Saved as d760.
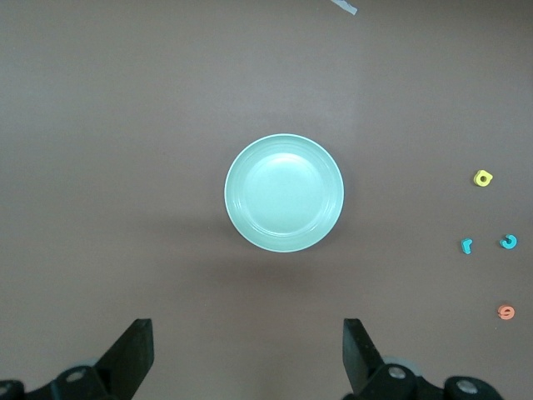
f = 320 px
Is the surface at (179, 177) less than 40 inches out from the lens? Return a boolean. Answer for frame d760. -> true
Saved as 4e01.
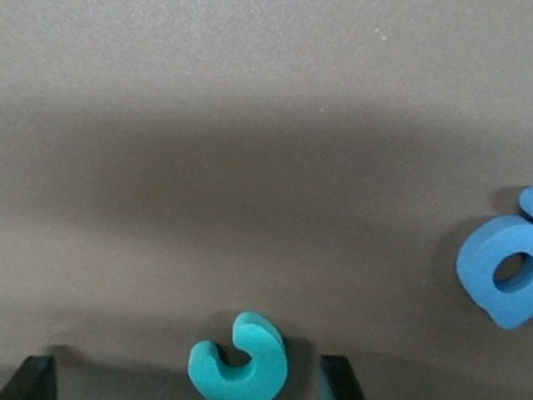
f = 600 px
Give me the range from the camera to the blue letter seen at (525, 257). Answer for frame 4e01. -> 6.2 inches
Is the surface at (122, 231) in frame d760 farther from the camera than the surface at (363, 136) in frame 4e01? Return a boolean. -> true
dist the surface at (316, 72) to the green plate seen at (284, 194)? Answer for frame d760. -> 8.2 inches
